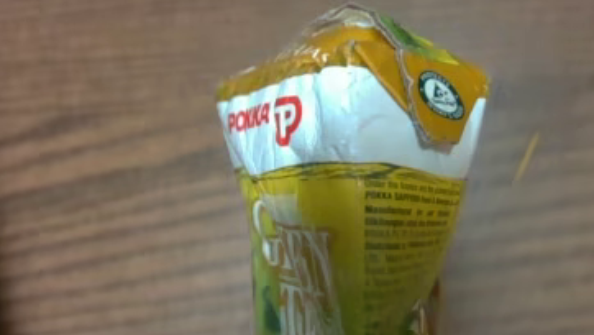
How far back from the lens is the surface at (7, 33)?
21.9 centimeters
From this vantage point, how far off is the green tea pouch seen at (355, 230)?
7.9 centimeters
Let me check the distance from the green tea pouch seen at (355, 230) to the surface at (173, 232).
13.2 centimeters
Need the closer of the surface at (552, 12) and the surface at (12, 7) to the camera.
the surface at (552, 12)
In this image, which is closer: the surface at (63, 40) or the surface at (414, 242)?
the surface at (414, 242)
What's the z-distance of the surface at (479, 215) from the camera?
18.2 centimeters
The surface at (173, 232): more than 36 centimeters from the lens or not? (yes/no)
no
